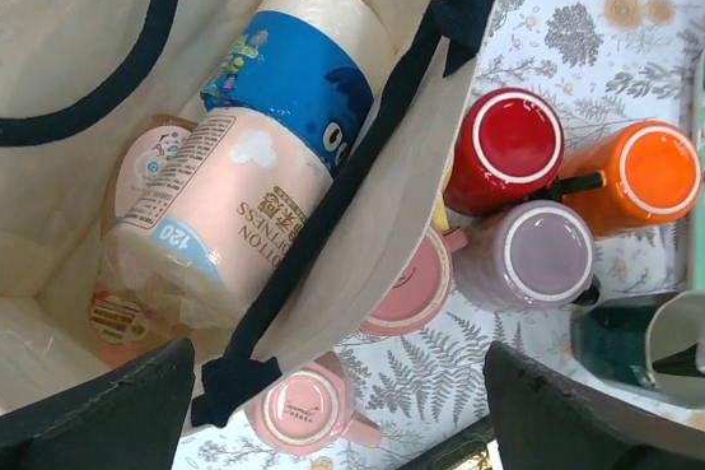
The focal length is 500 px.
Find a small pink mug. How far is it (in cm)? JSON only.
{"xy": [307, 412], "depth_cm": 31.6}
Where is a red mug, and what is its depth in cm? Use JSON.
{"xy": [510, 148], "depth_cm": 37.0}
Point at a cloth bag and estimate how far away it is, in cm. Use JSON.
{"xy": [27, 43], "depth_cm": 24.6}
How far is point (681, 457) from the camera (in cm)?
6.2
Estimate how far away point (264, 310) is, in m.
0.26
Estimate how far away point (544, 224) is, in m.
0.37
